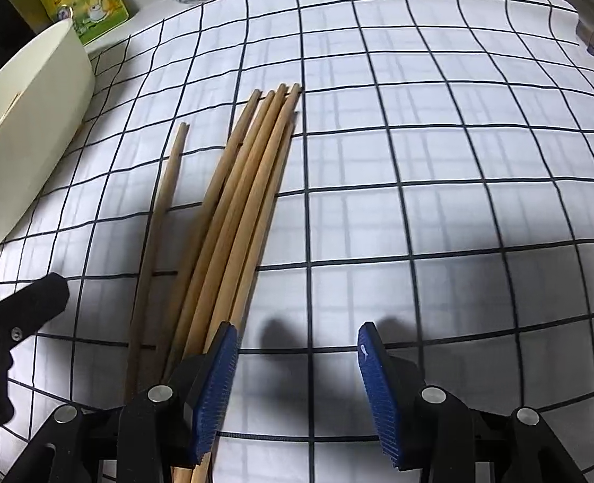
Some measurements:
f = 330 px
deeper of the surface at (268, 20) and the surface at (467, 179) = The surface at (268, 20).
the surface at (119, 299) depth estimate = 16.2 cm.
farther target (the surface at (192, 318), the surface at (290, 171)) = The surface at (290, 171).
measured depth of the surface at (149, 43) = 26.6 cm.
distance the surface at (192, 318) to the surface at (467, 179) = 15.5 cm.
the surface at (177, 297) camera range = 15.2 cm.
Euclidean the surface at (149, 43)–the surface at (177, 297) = 27.5 cm.
